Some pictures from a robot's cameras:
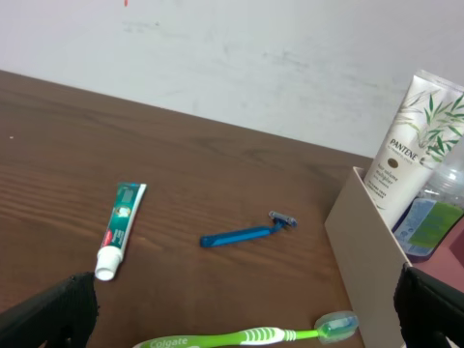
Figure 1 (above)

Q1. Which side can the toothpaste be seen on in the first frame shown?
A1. left

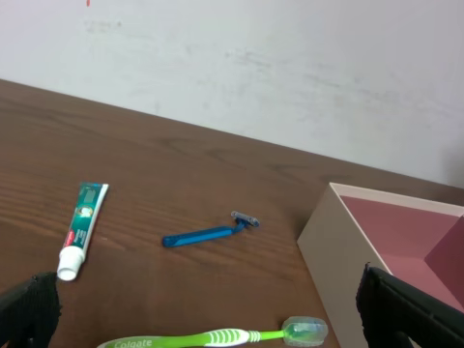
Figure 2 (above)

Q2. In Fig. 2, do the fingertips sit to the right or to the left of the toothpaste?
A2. right

